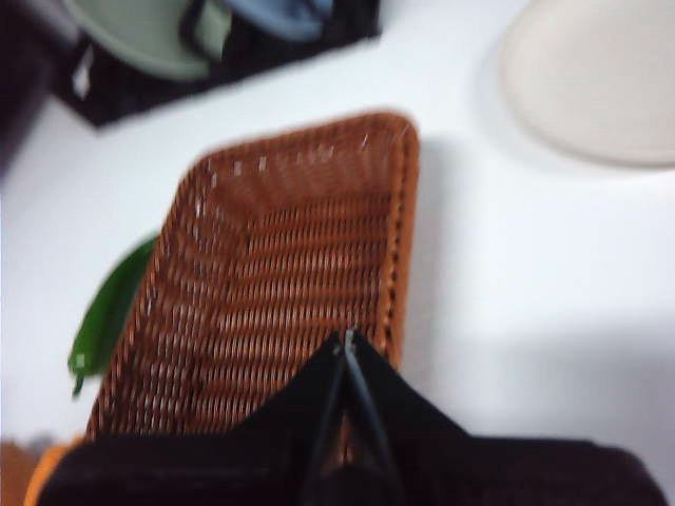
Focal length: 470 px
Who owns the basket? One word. Unknown
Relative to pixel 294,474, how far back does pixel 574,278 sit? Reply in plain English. Pixel 574,278 is 20.4 centimeters farther back.
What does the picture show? A gripper is over a white surface with a brown woven basket, a long green vegetable-like object beside it, a pale round plate, and some dishes in a dark rack.
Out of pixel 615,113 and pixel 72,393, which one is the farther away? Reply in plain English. Pixel 72,393 is the farther one.
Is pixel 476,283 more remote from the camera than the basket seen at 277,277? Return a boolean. false
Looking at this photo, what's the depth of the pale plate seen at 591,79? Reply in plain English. The pale plate seen at 591,79 sits about 31.9 centimeters away.
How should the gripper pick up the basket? Grip it gently by its raised rim and keep it level while lifting.
